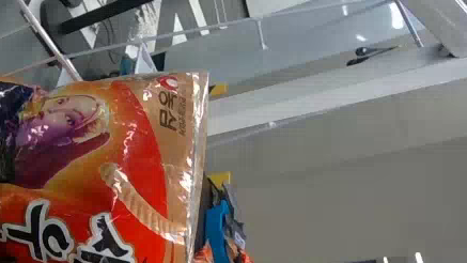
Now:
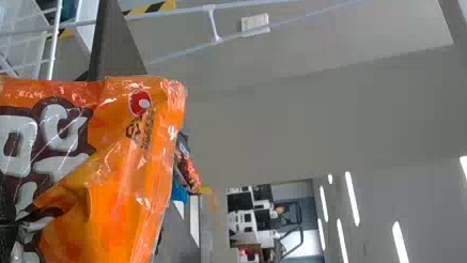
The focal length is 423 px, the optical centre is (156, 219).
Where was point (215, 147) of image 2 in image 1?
[271, 228]
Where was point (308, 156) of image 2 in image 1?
[374, 236]
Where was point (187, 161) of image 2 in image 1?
[244, 256]
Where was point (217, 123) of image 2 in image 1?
[273, 205]
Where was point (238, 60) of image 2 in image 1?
[294, 143]
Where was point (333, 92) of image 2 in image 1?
[401, 172]
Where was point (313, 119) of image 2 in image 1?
[379, 199]
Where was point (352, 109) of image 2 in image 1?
[422, 189]
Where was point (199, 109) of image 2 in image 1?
[254, 192]
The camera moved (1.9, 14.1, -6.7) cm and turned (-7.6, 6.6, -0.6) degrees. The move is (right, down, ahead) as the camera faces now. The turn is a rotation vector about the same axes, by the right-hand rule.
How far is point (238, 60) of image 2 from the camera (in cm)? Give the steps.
In image 1: (294, 143)
Lens distortion: small
Without the rotation = (294, 143) rotated by (7.6, -6.6, 0.6) degrees = (246, 88)
Parallax in y = 88 − 60 = 28 px
Pixels from centre = 88 − 219 = -131 px
Depth = (focal length × move down − pixels from centre × move ahead) / parallax = (423 × 14.1 − (-131) × (-6.7)) / 28 = (5964.3 − 877.7) / 28 = 5086.6 / 28 = 181.7 cm
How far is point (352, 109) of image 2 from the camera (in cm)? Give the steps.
In image 1: (422, 189)
Lens distortion: small
Without the rotation = (422, 189) rotated by (7.6, -6.6, 0.6) degrees = (363, 138)
Parallax in y = 138 − 109 = 29 px
Pixels from centre = 138 − 219 = -81 px
Depth = (focal length × move down − pixels from centre × move ahead) / parallax = (423 × 14.1 − (-81) × (-6.7)) / 29 = (5964.3 − 542.7) / 29 = 5421.6 / 29 = 187.0 cm
